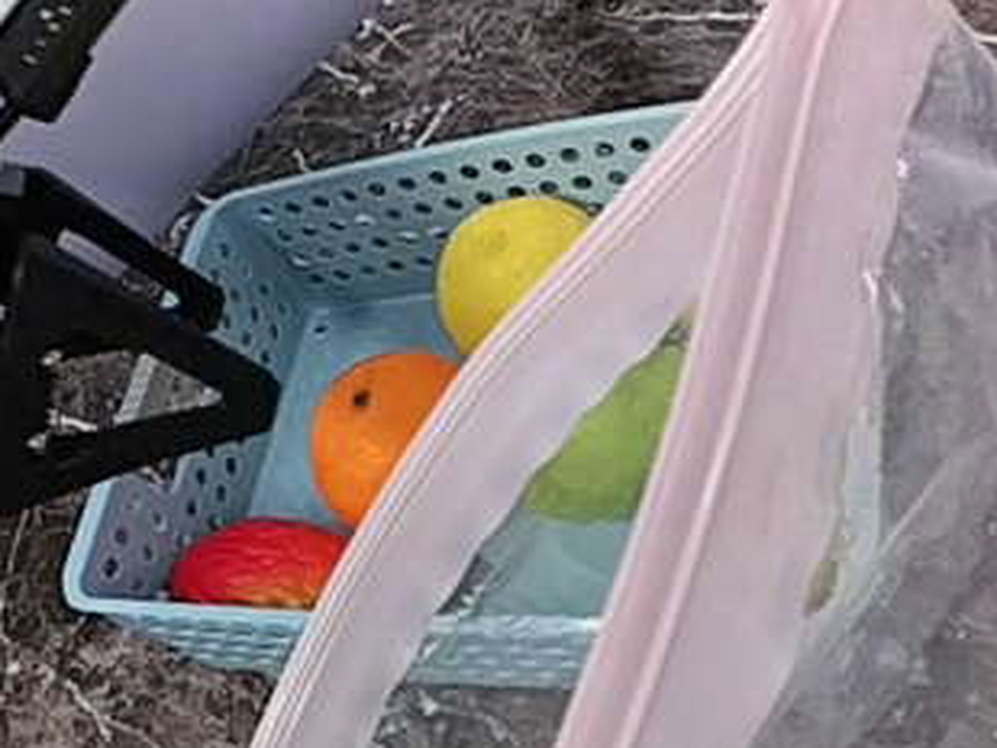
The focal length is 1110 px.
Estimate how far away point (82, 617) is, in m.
0.526
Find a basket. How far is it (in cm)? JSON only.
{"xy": [324, 256], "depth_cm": 51.5}
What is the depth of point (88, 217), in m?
0.337
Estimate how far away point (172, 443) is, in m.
0.279
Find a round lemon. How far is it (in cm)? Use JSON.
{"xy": [504, 249], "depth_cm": 41.2}
